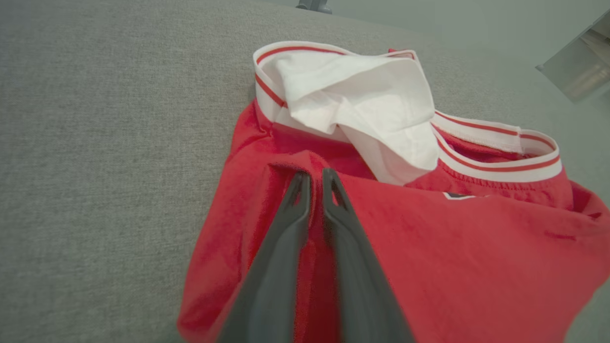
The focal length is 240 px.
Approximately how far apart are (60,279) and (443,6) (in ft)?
2.788

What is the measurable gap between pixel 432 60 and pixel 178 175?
305mm

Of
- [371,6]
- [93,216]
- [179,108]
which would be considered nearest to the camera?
[93,216]

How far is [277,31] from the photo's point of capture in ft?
0.709

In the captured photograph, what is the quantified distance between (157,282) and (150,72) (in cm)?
13.0

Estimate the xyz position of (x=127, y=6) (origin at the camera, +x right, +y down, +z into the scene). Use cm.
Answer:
(-14.1, -13.1, 18.2)

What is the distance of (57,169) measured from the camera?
0.114 meters

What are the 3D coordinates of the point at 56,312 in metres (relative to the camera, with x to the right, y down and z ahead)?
(-0.099, 0.056, 0.092)

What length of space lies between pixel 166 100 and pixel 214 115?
0.030 m

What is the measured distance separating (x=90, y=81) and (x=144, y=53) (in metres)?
0.040

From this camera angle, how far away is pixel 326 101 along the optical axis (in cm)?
12.2

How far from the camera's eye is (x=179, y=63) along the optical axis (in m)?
0.166

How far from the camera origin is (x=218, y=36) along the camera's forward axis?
0.191 metres

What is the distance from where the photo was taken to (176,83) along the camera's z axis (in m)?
0.157

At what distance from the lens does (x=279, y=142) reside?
140 millimetres

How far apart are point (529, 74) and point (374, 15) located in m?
0.373

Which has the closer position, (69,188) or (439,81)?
(69,188)

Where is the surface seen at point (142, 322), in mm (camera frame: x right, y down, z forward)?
(-67, 63, 100)

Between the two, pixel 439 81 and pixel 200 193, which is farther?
pixel 439 81

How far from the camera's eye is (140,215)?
116 millimetres

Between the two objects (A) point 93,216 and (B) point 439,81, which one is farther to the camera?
(B) point 439,81

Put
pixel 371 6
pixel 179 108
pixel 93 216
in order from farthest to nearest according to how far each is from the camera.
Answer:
pixel 371 6 → pixel 179 108 → pixel 93 216

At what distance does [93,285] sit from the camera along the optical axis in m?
0.099
